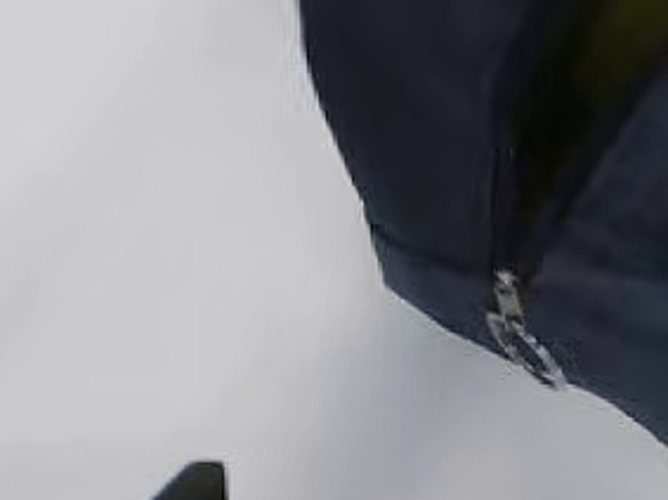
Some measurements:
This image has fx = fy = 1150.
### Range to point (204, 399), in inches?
17.4 in

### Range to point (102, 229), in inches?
19.5 in

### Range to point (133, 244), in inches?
19.2 in

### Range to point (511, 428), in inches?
15.4 in

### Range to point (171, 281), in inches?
18.6 in

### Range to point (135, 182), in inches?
19.7 in

